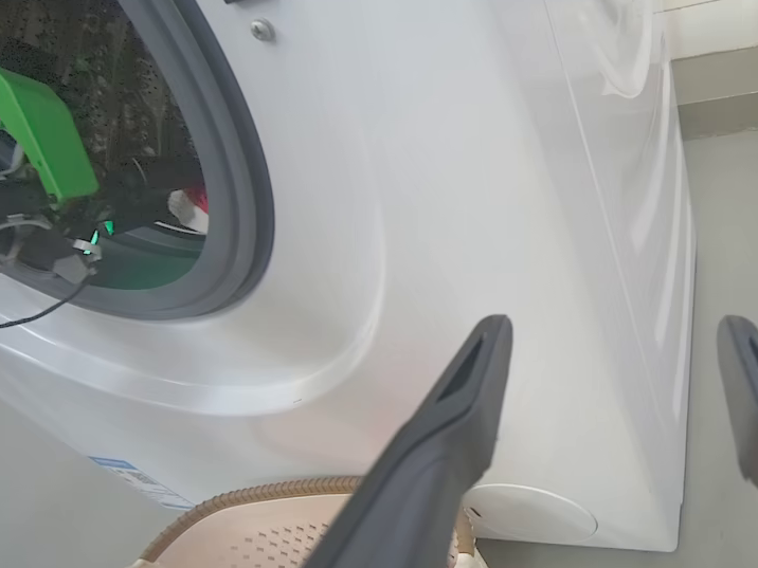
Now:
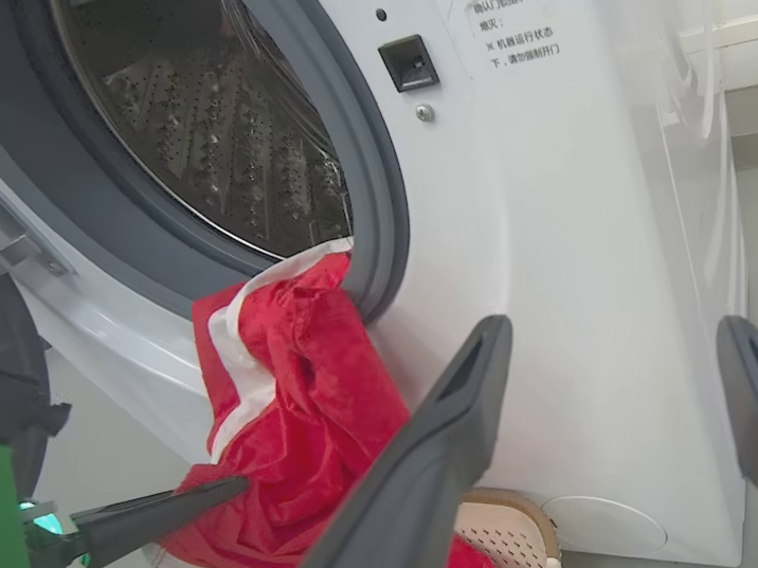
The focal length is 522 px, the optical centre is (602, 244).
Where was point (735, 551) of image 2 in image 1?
[670, 536]
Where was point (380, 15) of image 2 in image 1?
out of view
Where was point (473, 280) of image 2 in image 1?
[350, 248]
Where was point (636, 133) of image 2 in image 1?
[514, 52]
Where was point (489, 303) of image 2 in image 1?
[370, 271]
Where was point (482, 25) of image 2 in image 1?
out of view
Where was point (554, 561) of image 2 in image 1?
[465, 556]
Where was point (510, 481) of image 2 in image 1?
hidden
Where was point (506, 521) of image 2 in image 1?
hidden
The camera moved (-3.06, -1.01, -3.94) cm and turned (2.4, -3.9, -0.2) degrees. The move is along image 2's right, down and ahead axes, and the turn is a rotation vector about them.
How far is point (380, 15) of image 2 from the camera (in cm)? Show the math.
Match in image 1: out of view, so can't triangulate
Depth by eye ≈ 21.8 cm
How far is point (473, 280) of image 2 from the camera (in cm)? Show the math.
Match in image 1: (350, 248)
Lens distortion: small
Corrected for the turn = (350, 248) rotated by (-2.4, 3.9, 0.2) degrees = (392, 269)
Parallax in x = 392 - 473 = -81 px
Pixels from centre = 392 - 602 = -210 px
Depth = (focal length * move right - pixels from centre * move ahead) / parallax = (522 * (-3.06) - (-210) * (-3.94)) / (-81) = (-1597.32 - 827.4) / (-81) = -2424.72 / (-81) = 29.9 cm
